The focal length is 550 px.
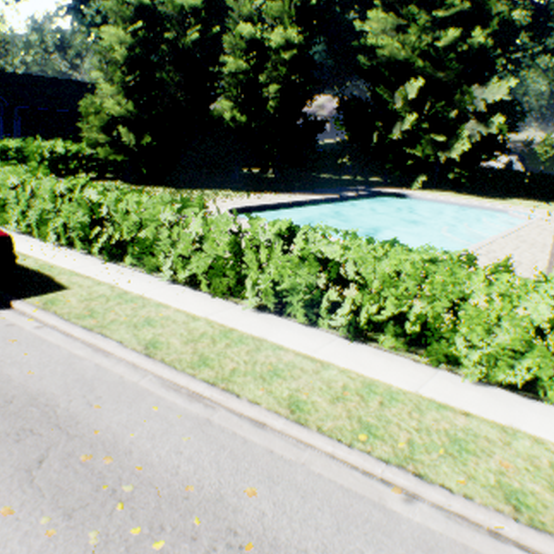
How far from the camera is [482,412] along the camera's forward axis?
7730 millimetres

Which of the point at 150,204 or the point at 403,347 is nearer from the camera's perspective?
the point at 403,347

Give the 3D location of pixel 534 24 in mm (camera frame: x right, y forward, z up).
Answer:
(18713, 39791, 18508)

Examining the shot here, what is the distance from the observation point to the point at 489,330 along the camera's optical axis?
27.9 ft

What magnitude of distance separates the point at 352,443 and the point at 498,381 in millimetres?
3323

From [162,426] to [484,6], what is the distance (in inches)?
1581

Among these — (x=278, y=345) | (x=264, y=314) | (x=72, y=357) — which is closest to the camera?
(x=72, y=357)

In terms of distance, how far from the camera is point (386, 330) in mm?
9510

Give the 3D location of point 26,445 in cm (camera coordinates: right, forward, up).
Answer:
(-275, 602, -182)

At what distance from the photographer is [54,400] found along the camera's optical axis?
274 inches

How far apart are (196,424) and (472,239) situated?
95.3 feet

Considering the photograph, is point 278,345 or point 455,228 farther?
point 455,228

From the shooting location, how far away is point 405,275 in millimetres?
9634

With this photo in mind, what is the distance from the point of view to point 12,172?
15107 millimetres

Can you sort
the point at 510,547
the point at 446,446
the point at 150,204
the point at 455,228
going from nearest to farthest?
the point at 510,547
the point at 446,446
the point at 150,204
the point at 455,228

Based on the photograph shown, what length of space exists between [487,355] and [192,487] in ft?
16.6

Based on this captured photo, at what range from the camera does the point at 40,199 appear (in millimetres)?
14270

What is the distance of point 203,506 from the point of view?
542 centimetres

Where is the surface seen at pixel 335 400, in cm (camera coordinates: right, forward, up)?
(77, 758, -164)

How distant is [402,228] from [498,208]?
5.95 metres

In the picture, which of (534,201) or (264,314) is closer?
(264,314)

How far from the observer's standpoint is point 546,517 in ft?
18.8

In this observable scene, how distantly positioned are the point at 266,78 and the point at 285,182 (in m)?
9.14
